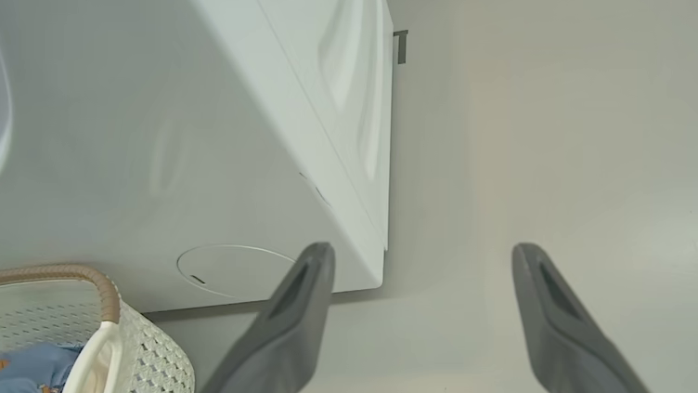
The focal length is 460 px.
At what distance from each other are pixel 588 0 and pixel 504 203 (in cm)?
36.3

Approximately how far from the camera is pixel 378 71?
521 millimetres

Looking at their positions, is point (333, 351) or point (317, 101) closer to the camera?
point (317, 101)

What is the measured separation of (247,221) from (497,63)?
1.363 feet

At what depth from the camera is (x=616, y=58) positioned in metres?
0.527

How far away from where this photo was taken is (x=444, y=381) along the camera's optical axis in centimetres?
37.1

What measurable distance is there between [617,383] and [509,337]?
33.2cm

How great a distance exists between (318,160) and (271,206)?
0.045 meters

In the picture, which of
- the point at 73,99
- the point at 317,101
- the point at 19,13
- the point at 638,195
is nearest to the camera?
the point at 19,13

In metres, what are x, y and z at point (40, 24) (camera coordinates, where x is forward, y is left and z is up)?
(0.212, 0.133, 0.074)

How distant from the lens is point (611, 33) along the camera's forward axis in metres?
0.555

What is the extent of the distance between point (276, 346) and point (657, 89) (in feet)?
1.830

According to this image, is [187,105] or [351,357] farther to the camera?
[351,357]

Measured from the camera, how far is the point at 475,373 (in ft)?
1.200

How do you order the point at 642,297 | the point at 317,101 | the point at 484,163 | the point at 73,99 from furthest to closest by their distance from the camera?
1. the point at 484,163
2. the point at 642,297
3. the point at 317,101
4. the point at 73,99

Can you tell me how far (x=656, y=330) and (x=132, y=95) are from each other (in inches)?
15.74

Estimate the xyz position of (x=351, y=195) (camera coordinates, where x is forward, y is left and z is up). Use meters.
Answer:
(0.362, -0.002, 0.001)

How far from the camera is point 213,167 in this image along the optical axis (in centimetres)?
28.4

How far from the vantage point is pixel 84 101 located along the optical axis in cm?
24.7

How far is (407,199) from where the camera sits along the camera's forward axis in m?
0.498

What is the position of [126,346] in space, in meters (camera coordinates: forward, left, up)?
(0.348, 0.161, -0.109)

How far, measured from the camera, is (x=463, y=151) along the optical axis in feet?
1.684

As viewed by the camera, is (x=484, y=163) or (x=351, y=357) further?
(x=484, y=163)
